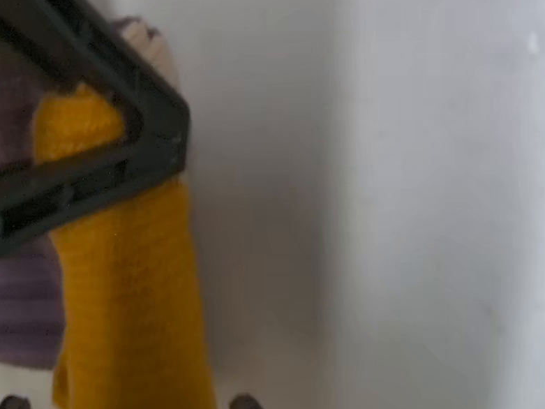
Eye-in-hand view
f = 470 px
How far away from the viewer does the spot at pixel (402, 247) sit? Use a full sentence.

From the viewpoint of this photo, the spot at pixel (402, 247) is 10.5 centimeters away.

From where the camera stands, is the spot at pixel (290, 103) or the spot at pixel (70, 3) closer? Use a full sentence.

Out of the spot at pixel (290, 103) and the spot at pixel (70, 3), closest to the camera is the spot at pixel (70, 3).

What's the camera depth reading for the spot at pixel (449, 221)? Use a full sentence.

The camera is separated from the spot at pixel (449, 221) by 10.1 centimeters.

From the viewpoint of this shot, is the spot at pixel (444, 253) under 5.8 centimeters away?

no

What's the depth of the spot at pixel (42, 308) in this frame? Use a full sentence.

From the viewpoint of this photo, the spot at pixel (42, 308) is 12.7 centimeters away.

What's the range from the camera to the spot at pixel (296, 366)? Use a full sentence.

In this image, the depth of the spot at pixel (296, 366) is roughly 11.9 centimeters.

